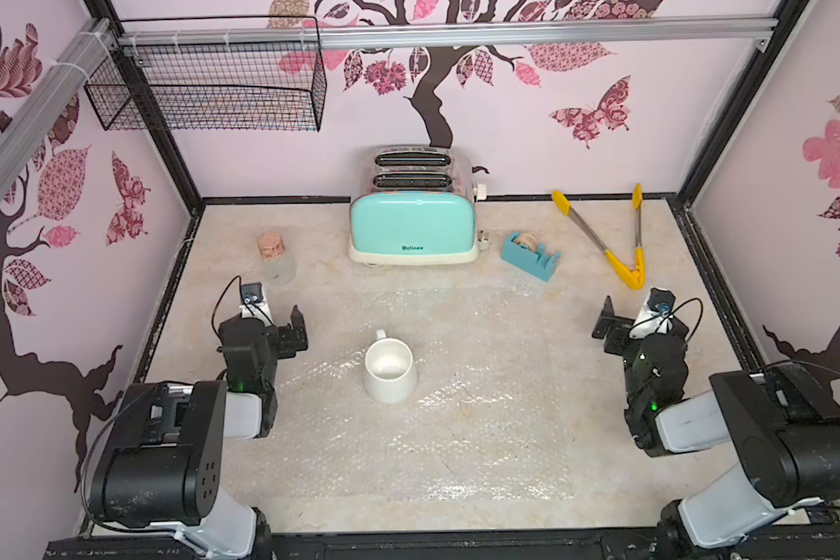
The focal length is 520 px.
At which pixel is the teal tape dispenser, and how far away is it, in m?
(523, 252), 1.072 m
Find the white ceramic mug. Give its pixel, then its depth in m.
(389, 376), 0.857 m
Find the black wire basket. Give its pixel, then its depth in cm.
(194, 65), 93.8 cm
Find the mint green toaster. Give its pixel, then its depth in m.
(416, 204), 0.983 m
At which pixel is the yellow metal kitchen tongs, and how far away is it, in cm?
(635, 276), 106.0 cm
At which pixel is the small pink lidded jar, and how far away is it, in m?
(279, 270), 1.077 m
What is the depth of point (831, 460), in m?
0.460
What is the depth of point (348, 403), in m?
0.916
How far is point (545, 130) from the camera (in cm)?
114.7
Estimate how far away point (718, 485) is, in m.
0.588
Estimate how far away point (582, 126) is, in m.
1.153
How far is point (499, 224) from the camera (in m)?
1.204
